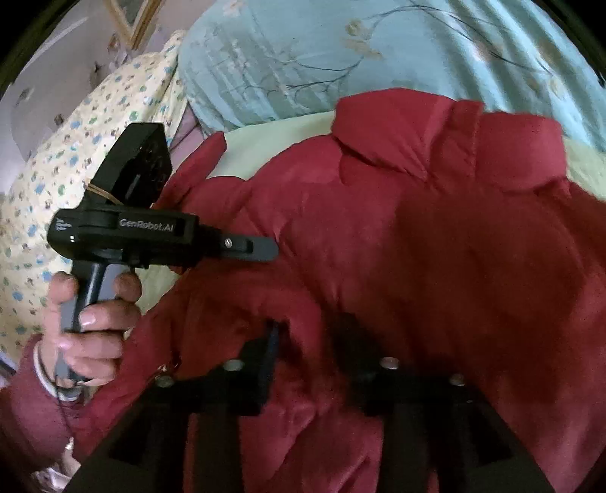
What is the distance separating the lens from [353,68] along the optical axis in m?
0.25

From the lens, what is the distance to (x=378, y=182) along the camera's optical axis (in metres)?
0.19

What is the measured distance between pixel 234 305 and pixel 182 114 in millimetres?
599

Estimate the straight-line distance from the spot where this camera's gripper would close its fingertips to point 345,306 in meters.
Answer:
0.03

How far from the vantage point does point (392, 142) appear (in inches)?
7.44

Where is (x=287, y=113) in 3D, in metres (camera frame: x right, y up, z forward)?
(-0.038, 0.272, 0.384)

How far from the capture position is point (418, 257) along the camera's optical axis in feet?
0.47

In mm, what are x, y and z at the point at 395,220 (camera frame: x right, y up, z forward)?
(66, 27, 166)

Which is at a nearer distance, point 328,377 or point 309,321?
point 328,377

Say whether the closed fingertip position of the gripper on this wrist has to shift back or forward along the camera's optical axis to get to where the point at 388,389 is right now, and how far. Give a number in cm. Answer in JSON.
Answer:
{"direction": "back", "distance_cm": 6.2}

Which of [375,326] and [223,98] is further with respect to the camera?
[223,98]

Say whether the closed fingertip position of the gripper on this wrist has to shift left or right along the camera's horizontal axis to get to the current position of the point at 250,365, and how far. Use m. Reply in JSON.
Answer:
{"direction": "left", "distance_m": 0.023}

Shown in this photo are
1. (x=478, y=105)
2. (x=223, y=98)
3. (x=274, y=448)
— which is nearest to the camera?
(x=274, y=448)

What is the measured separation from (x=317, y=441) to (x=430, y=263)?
0.13m

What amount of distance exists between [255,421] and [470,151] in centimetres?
25.9

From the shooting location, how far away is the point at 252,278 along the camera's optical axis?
175 millimetres

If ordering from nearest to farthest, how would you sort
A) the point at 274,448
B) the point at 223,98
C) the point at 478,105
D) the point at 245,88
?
the point at 274,448
the point at 478,105
the point at 245,88
the point at 223,98

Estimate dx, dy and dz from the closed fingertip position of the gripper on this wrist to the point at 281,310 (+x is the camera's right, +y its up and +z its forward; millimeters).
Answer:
(-18, 0, 23)

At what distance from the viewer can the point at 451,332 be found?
0.11 metres

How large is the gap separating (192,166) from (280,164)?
222 millimetres

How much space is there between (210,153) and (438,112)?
0.37 metres

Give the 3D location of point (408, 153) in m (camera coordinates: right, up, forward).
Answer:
(0.090, 0.092, 0.181)

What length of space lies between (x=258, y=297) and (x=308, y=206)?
89mm

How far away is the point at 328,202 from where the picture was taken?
19.7 cm

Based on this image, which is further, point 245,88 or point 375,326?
point 245,88

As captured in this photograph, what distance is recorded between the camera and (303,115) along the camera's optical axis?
366 mm

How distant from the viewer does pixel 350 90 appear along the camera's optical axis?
0.928 feet
